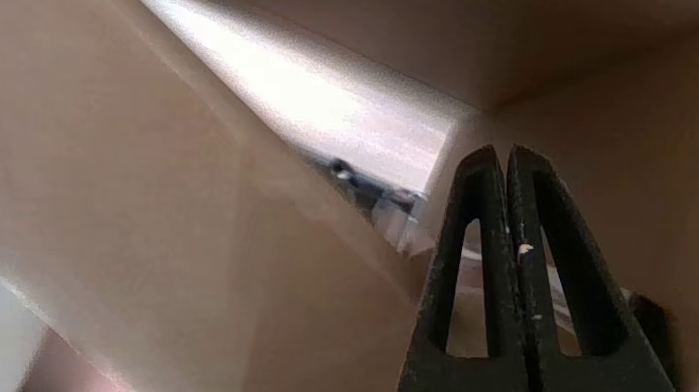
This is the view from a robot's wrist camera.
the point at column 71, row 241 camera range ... 0.147 m
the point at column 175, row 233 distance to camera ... 0.147 m
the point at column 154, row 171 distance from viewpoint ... 0.148 m
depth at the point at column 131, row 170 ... 0.150 m
